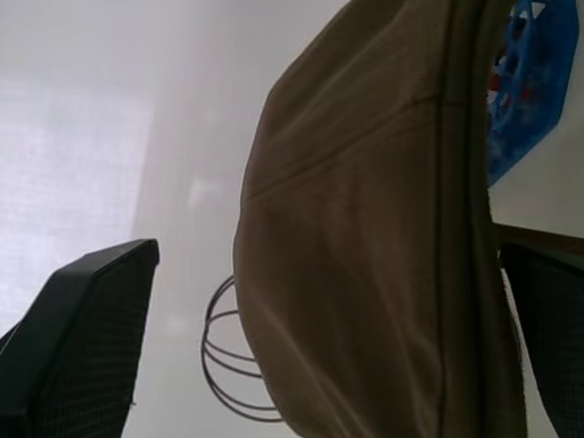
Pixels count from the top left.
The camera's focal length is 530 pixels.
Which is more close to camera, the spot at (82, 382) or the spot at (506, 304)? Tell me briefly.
The spot at (82, 382), by the look of it.
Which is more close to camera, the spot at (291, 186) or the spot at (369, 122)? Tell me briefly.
The spot at (369, 122), by the look of it.
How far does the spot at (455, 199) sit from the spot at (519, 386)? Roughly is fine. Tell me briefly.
Looks like 3cm.
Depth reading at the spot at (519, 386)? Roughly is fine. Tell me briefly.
About 9cm from the camera.
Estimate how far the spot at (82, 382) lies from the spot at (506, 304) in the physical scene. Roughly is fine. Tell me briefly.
7cm or so.
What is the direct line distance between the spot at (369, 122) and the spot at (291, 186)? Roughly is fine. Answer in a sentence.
I'd say 4cm.
